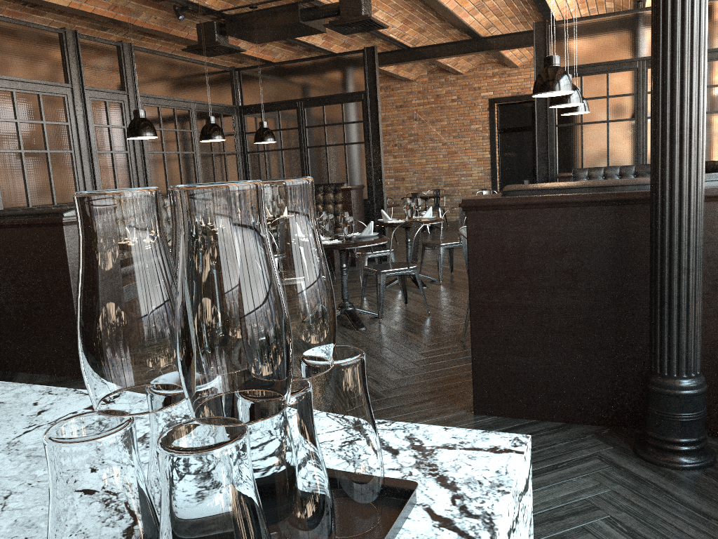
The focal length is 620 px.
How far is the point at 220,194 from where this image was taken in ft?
1.69

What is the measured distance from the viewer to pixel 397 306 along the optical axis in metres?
6.15

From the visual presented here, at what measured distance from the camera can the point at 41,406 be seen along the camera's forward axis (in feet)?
4.10

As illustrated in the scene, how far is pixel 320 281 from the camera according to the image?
0.65 m

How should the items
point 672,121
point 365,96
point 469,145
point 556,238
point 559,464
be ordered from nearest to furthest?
point 672,121 < point 559,464 < point 556,238 < point 365,96 < point 469,145

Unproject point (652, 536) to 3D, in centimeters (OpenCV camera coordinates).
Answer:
(103, 93, 218)

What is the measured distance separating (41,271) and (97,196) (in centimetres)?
440

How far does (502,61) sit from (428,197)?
11.0 ft

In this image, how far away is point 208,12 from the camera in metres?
7.92

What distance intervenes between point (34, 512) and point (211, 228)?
57 centimetres

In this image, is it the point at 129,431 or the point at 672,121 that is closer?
the point at 129,431

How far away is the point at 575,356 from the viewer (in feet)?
10.1

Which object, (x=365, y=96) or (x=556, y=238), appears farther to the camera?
(x=365, y=96)

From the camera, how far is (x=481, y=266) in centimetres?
319

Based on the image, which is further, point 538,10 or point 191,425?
point 538,10

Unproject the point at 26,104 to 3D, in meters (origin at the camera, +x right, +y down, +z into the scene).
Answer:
(-3.40, -1.69, 6.37)

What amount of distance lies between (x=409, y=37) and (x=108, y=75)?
17.5 ft

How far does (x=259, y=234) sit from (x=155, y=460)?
11.3 inches

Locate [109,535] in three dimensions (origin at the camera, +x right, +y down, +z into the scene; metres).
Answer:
(-0.22, 0.23, 0.54)

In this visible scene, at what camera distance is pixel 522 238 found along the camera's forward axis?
309 cm

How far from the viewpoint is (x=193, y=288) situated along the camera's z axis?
0.52 meters

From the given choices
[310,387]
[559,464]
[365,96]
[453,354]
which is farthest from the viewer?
[365,96]

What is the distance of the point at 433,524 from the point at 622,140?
317 inches
